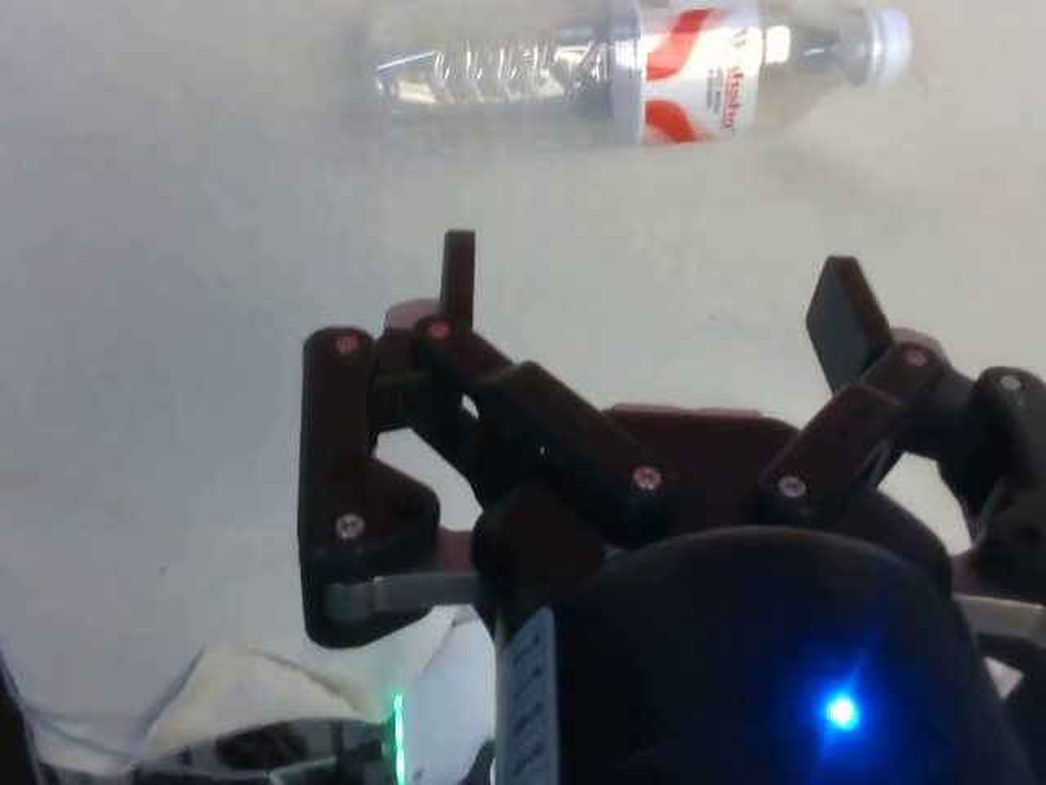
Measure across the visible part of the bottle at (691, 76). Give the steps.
Actual size ~ 22.5 cm
Opposite edges: (368, 76), (898, 76)
Size in pixels = 898 - 368 = 530 px
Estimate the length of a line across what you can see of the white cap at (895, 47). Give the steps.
Actual size ~ 1.7 cm
Opposite edges: (871, 46), (911, 48)
Size in pixels = sqrt((911 - 871)**2 + (48 - 46)**2) = 40 px
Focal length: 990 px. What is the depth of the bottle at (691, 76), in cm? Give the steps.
Distance from the camera = focal length * actual size / size in pixels = 990 * 22.5 / 530 = 42.0 cm
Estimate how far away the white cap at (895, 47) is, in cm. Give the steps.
Distance from the camera = focal length * actual size / size in pixels = 990 * 1.7 / 40 = 42.1 cm
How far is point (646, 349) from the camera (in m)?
0.57
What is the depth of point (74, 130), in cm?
44.9
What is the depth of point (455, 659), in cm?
68.9
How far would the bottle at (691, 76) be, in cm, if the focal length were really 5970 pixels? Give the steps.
Distance from the camera = focal length * actual size / size in pixels = 5970 * 22.5 / 530 = 253.4 cm
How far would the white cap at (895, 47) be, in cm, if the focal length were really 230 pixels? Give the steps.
Distance from the camera = focal length * actual size / size in pixels = 230 * 1.7 / 40 = 9.8 cm
